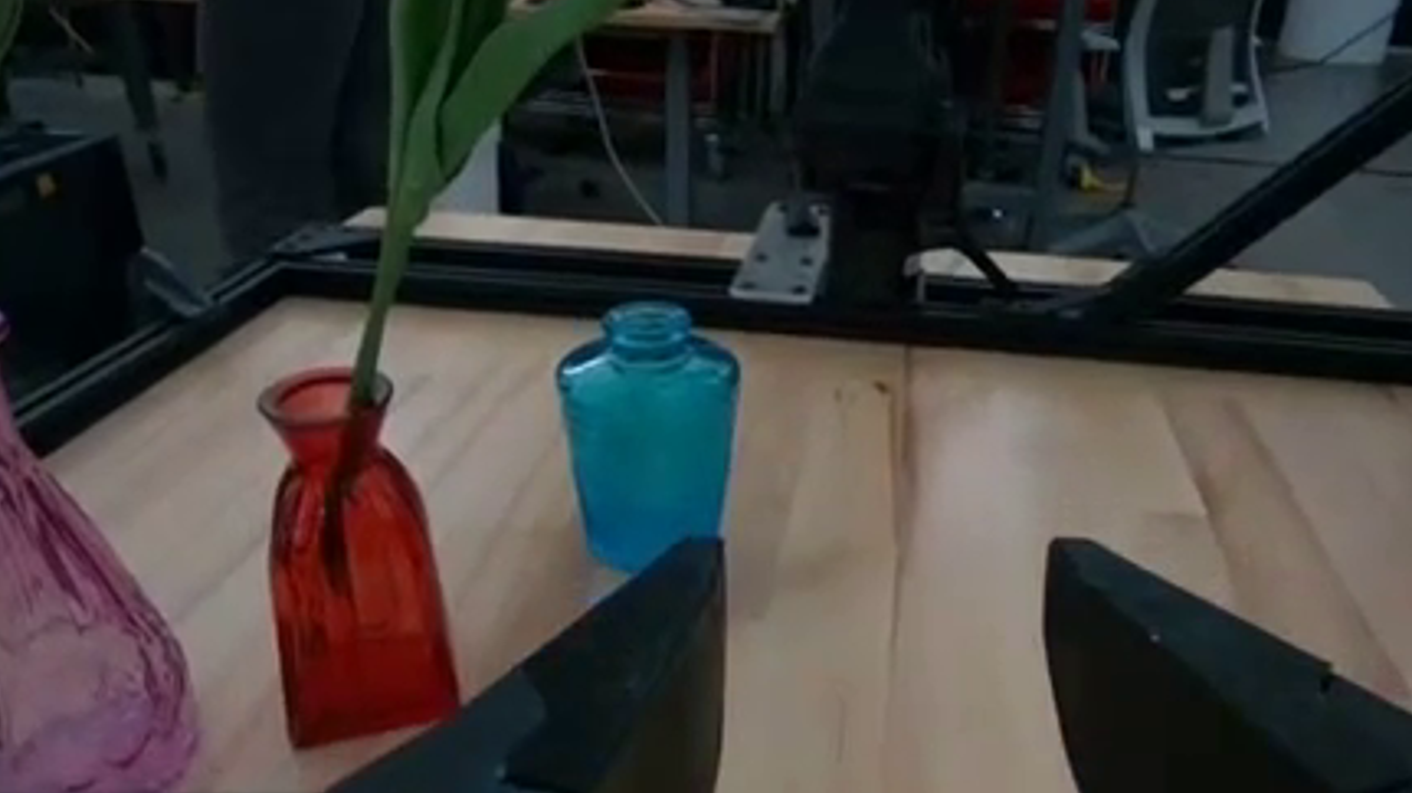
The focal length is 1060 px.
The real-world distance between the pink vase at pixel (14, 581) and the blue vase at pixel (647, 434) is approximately 193 millimetres.
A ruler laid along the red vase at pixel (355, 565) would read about 115 millimetres.
